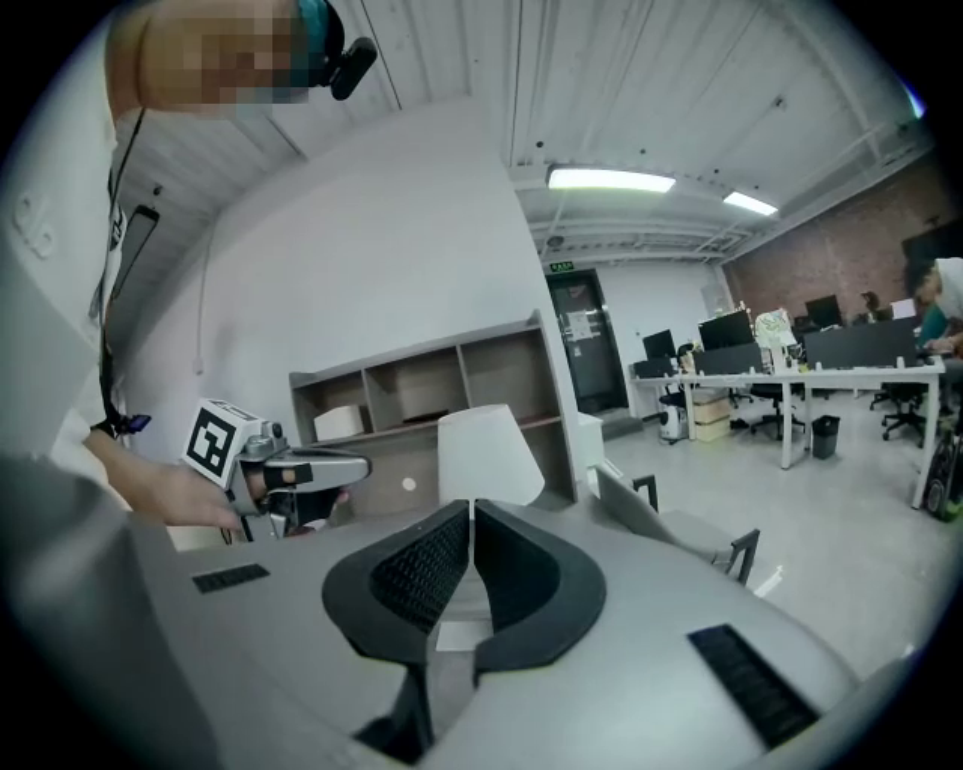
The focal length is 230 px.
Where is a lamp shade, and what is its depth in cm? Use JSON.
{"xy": [486, 457], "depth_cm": 39.2}
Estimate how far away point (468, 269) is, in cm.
80.1
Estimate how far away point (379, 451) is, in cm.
80.0
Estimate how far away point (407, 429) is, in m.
0.68
